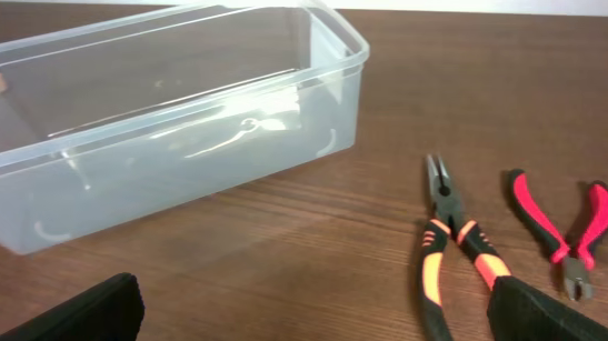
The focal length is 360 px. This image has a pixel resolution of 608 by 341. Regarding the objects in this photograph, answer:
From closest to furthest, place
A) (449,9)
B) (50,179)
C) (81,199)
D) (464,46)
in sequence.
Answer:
(50,179)
(81,199)
(464,46)
(449,9)

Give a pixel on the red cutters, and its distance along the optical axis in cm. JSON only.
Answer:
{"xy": [536, 213], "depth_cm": 25.6}

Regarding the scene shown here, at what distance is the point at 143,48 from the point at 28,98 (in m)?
0.12

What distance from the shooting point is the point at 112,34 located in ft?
1.16

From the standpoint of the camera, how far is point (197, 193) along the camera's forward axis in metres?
0.31

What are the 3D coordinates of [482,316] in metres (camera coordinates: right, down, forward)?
(0.112, 0.091, 0.222)

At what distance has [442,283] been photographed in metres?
0.24

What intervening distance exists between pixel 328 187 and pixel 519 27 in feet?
1.30

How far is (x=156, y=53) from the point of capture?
0.38 m

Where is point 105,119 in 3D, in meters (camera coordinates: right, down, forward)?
(-0.222, -0.057, 0.407)

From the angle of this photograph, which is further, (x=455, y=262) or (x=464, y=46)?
(x=464, y=46)

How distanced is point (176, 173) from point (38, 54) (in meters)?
0.20

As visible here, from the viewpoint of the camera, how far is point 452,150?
1.076 ft

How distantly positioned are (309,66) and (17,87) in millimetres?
292

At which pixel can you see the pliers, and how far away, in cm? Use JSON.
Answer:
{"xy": [431, 262], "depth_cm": 23.4}

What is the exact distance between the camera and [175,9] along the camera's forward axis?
1.192 feet

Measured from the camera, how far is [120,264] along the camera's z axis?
0.902 feet

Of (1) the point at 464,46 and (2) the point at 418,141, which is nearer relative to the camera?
(2) the point at 418,141

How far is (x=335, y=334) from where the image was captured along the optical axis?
22.4 cm
